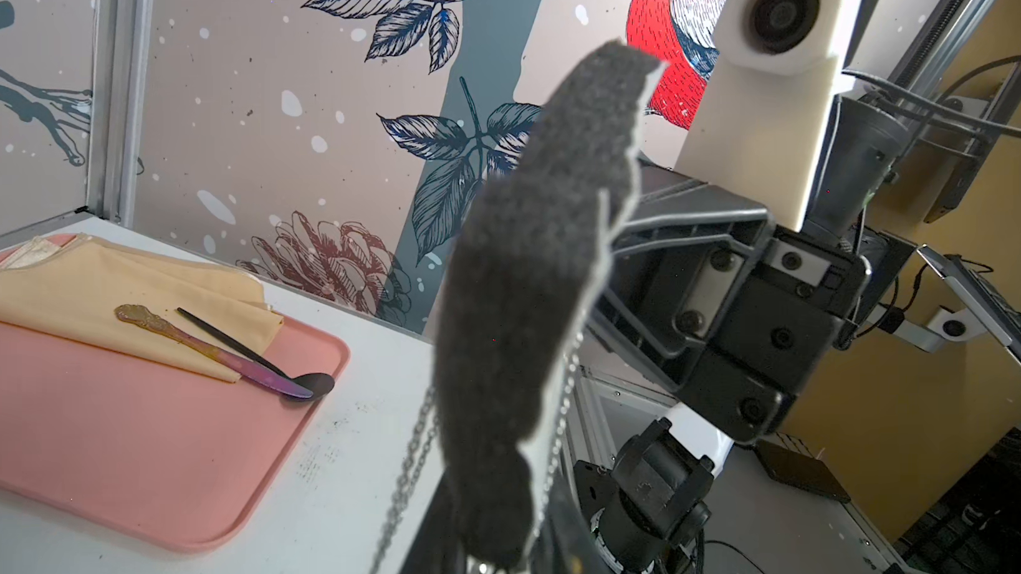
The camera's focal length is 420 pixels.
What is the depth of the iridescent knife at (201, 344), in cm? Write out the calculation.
True size ≈ 23.6 cm
Opposite edges: (118, 306), (313, 397)
Size in pixels = √((313 - 118)² + (397 - 306)²) = 215 px
Depth = focal length × true size / size in pixels = 420 × 23.6 / 215 = 46.1 cm
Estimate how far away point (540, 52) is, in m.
0.57
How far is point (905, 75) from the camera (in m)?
0.58
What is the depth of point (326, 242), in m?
0.68
